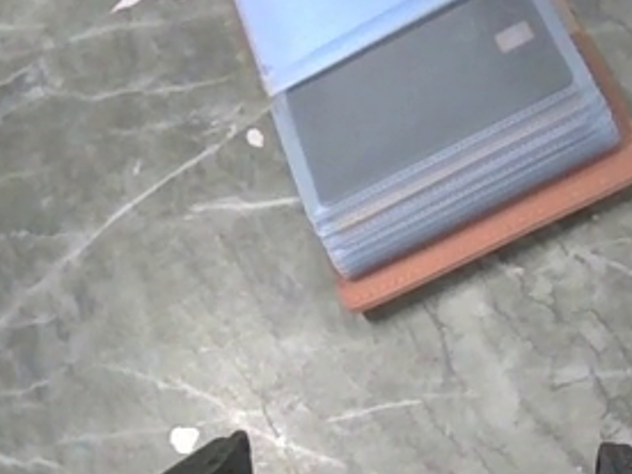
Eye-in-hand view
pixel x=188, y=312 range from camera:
34 centimeters.
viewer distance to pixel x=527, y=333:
29 centimeters.
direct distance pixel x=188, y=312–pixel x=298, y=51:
10 centimeters.
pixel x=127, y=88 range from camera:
39 centimeters.
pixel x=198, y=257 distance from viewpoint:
35 centimeters.
